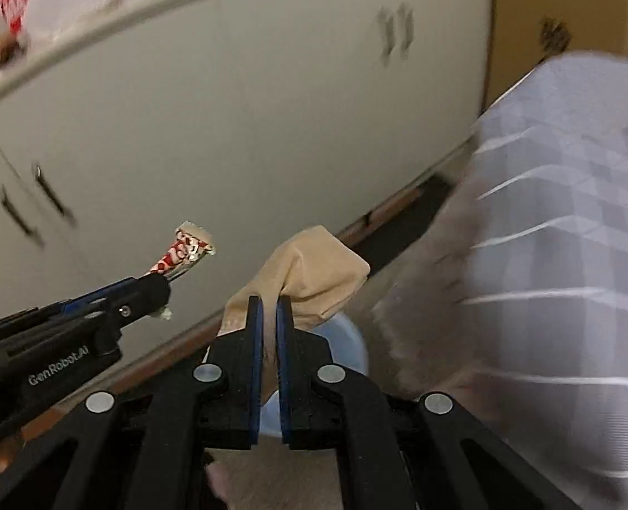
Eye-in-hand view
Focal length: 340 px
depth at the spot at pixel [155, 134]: 467 millimeters
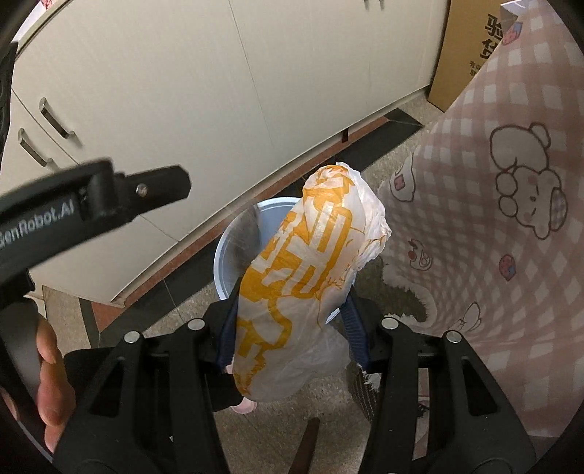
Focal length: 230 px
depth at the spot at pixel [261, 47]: 339 millimeters
